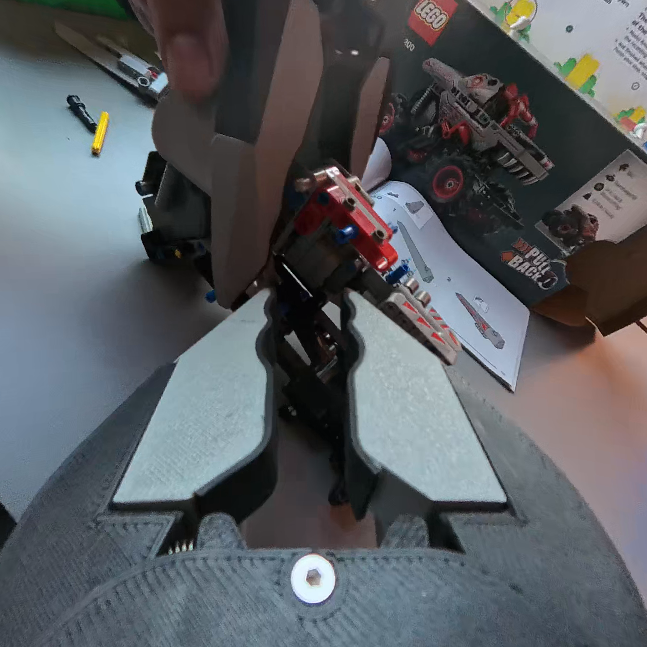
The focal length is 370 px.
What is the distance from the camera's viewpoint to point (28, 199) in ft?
0.582

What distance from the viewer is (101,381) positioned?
0.488ft

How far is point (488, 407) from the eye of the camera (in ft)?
0.275

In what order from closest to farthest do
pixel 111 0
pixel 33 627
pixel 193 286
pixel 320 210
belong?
1. pixel 33 627
2. pixel 320 210
3. pixel 193 286
4. pixel 111 0

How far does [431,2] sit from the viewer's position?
0.937 feet

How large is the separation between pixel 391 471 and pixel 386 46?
160 millimetres

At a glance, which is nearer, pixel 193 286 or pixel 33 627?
pixel 33 627

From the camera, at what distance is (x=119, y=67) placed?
10.39 inches

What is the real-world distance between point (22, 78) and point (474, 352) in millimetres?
350

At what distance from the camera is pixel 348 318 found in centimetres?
11.9

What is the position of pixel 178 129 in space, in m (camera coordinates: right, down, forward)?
(-0.053, -0.070, 0.131)

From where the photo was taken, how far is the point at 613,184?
0.290 m

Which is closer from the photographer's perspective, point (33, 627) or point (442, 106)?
point (33, 627)

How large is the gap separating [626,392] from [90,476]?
1.519 feet

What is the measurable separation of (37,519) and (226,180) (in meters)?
0.098

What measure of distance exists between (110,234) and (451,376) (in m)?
0.184

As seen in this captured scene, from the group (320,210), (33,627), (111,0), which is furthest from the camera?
(111,0)

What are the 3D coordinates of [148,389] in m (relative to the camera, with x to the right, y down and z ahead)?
(-0.041, 0.016, 0.085)

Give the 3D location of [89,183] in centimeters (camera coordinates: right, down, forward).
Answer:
(-13.1, -7.7, 20.0)

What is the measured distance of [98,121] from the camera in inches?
9.00

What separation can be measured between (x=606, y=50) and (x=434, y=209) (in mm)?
232

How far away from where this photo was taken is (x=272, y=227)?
132 mm

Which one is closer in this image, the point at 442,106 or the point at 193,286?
the point at 193,286
